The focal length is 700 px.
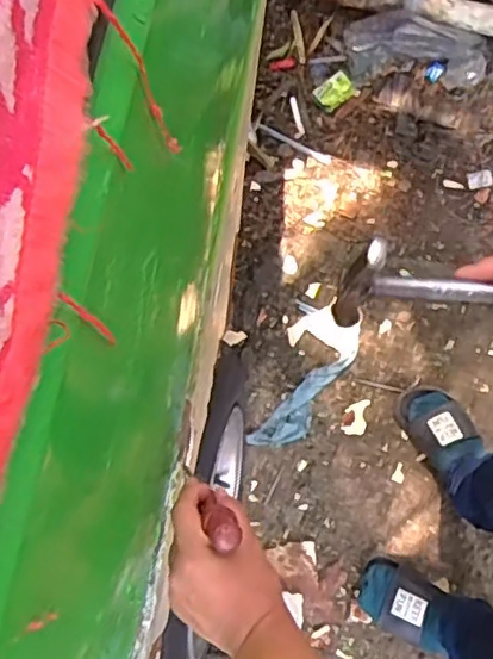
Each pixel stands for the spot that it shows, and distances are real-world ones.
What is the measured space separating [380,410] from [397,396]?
4.0 cm

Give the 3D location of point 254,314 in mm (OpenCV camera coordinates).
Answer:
(16, -29, 1323)

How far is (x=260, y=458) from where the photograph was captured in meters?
1.260

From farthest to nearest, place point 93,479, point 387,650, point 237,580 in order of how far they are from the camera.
point 387,650 > point 93,479 > point 237,580

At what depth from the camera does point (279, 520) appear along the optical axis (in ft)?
4.065

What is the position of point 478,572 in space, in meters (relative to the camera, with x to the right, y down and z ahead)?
(0.403, 0.422, 1.192)

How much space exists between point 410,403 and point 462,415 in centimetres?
9.3

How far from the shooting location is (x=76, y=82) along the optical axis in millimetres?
362

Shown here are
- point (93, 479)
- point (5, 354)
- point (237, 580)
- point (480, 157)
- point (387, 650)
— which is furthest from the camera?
point (480, 157)

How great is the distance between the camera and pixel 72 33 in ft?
1.201

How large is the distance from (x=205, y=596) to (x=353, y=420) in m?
0.779

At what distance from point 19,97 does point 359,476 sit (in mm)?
1026

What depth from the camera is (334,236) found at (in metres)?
1.358

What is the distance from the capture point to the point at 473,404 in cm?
124.0

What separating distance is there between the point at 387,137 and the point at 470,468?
69.8 centimetres

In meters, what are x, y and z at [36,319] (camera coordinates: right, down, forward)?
(-0.099, -0.004, 0.337)

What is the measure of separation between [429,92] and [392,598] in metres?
0.985

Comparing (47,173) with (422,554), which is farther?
(422,554)

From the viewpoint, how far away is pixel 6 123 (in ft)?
1.069

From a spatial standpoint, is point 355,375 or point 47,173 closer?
point 47,173

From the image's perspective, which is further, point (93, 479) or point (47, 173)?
point (93, 479)

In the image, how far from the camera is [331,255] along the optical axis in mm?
1347

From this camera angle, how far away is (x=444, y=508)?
1.210 meters
